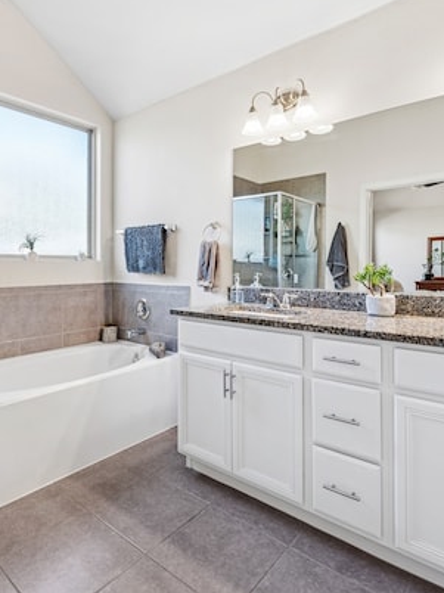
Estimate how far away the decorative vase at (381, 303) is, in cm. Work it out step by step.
Endpoints: (365, 303), (396, 303)
Real span ≈ 15.3 cm
Apparent span = 396 − 365 = 31 px
Focal length ≈ 390 px
Distance = focal length × real span / apparent span = 390 × 15.3 / 31 = 192.5 cm
